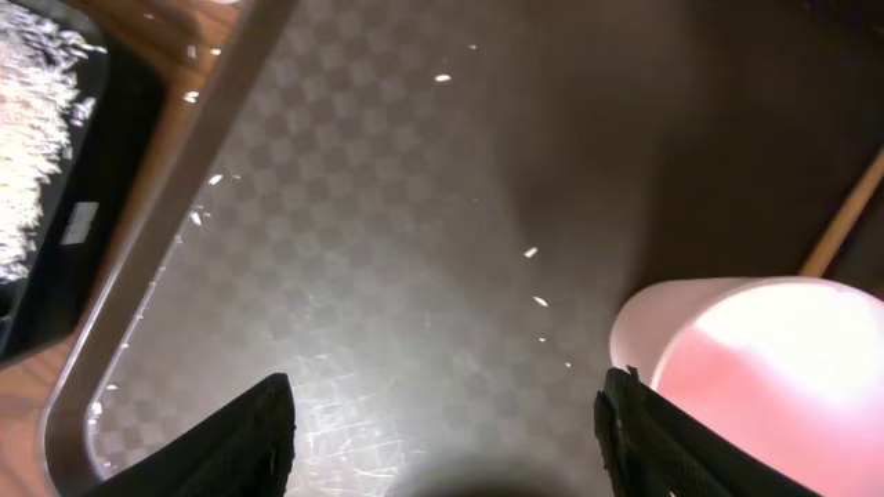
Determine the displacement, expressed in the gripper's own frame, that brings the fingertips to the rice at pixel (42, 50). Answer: Left: 21.3 cm; up: 6.8 cm; forward: 18.6 cm
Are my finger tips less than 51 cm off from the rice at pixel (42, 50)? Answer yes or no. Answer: Yes
